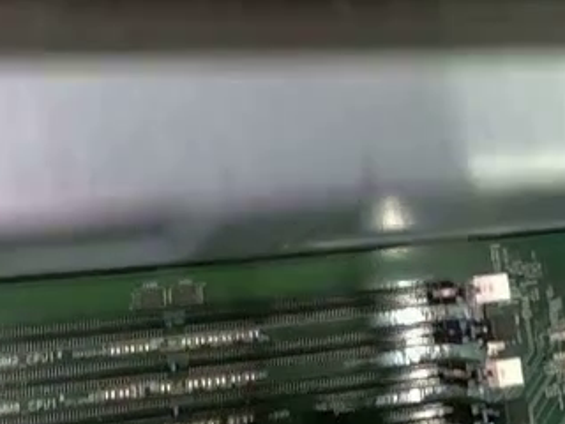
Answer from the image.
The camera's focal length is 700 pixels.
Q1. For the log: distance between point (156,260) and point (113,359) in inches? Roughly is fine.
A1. 1 in

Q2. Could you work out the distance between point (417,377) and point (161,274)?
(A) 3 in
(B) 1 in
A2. A

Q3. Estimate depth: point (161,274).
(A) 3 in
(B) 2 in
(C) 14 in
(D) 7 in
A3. D

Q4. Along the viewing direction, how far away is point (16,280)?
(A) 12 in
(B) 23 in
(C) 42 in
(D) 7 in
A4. D

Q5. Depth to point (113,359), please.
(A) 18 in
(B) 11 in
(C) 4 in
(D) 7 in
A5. D

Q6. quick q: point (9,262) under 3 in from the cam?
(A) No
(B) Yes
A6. A

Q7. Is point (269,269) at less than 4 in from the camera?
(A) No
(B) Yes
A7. A

